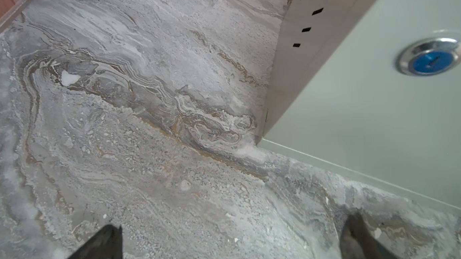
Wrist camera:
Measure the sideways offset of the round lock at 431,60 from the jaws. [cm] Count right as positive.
10.8
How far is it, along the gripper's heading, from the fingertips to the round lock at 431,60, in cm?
5.2
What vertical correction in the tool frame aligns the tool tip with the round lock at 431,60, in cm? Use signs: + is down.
-5.5
